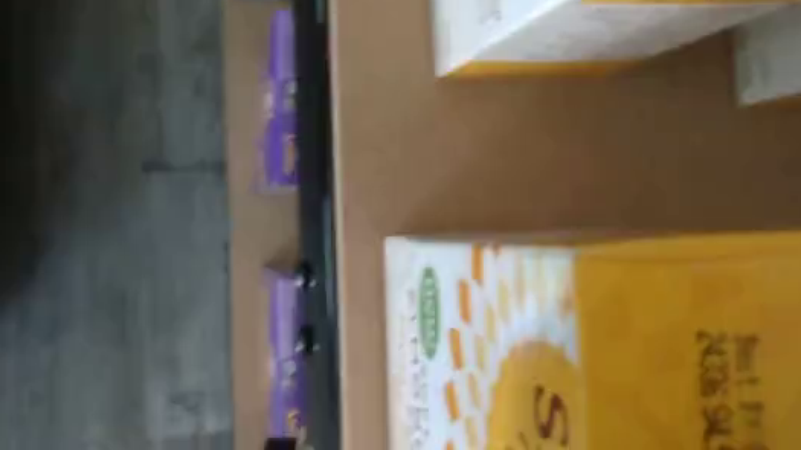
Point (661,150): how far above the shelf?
Its height is 0.0 centimeters.
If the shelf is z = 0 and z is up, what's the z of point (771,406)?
Its height is 13.8 centimeters.
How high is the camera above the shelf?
The camera is at 25.4 centimeters.
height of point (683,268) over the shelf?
It's 13.7 centimeters up.
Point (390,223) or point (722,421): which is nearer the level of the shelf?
It's point (390,223).
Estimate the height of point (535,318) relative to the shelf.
Its height is 12.0 centimeters.
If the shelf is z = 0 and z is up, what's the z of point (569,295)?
Its height is 13.3 centimeters.
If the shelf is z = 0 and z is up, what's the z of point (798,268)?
Its height is 13.7 centimeters.
